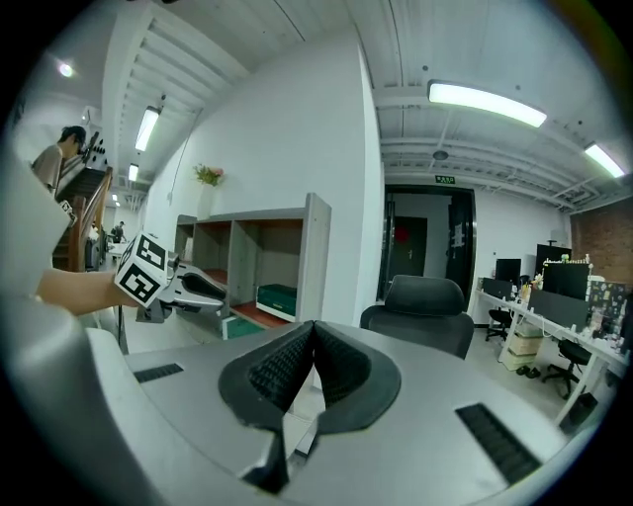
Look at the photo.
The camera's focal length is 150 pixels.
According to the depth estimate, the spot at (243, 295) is 0.47 m from the camera.
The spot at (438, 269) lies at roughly 3.87 m from the camera.
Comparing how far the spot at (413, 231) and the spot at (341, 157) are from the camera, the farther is the spot at (413, 231).
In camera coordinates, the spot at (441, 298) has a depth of 0.53 m.
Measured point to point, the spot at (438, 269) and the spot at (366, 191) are 5.09 m apart.
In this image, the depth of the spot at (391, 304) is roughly 0.60 m.
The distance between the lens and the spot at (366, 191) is 0.42 m.
